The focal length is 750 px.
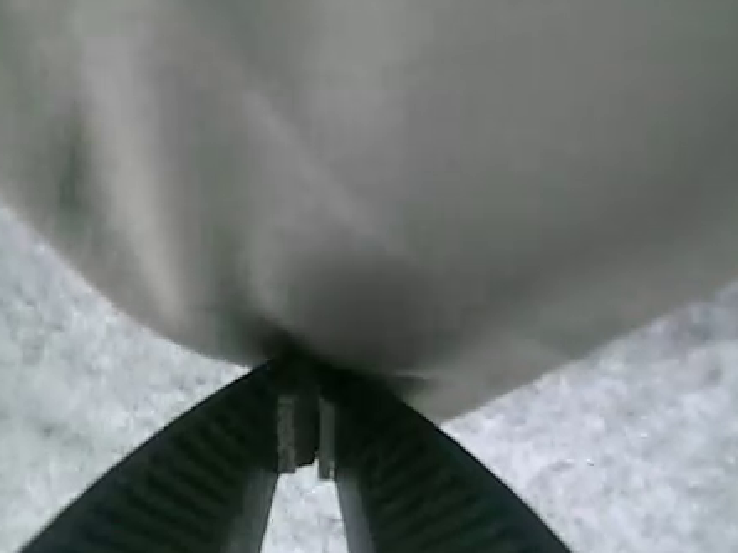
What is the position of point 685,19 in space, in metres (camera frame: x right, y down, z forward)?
(0.038, -0.031, 0.090)

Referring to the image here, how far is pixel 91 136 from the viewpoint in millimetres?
106

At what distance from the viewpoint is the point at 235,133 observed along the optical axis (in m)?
0.104

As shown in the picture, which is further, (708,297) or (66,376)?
(66,376)

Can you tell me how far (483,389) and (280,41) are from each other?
0.068 m

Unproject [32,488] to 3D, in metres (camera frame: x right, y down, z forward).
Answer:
(-0.073, 0.046, 0.166)

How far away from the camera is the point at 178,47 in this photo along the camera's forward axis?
0.318 feet

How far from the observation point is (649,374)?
0.431 feet

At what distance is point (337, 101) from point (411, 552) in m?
0.057

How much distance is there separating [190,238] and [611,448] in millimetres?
87

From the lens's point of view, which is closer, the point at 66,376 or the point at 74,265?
the point at 74,265

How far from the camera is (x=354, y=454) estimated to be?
11.0 centimetres

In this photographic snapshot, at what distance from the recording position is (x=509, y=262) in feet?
0.370

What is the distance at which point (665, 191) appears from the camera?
4.07 inches

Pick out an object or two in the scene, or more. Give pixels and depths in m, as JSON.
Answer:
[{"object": "olive shirt", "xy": [369, 103], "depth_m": 0.099}]

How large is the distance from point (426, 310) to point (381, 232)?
1.6 centimetres

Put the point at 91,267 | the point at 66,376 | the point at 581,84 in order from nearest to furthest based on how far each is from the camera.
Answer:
the point at 581,84 → the point at 91,267 → the point at 66,376

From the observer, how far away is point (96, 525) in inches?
3.51
